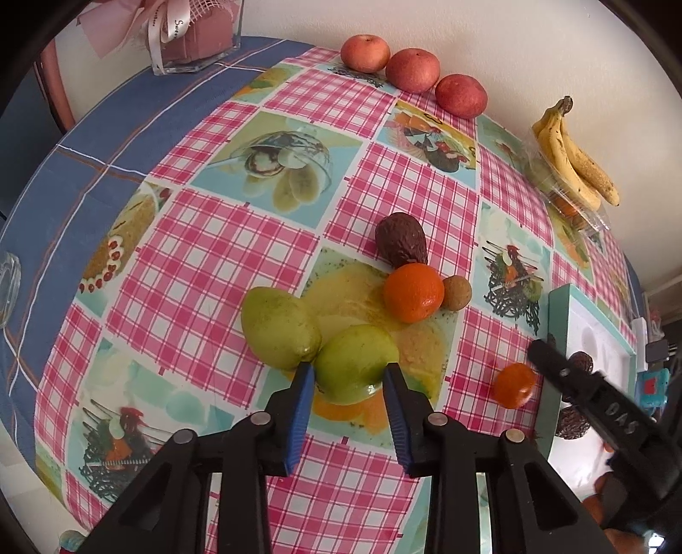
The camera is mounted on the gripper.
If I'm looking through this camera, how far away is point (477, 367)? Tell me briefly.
7.1 inches, roughly.
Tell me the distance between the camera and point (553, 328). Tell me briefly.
7.9 inches or so.
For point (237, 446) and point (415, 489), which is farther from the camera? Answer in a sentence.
Point (415, 489) lies farther out.
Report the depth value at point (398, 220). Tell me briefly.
6.5 inches.
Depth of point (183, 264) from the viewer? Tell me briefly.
Looks like 6.0 inches.
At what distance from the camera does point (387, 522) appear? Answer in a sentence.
I'd say 5.1 inches.
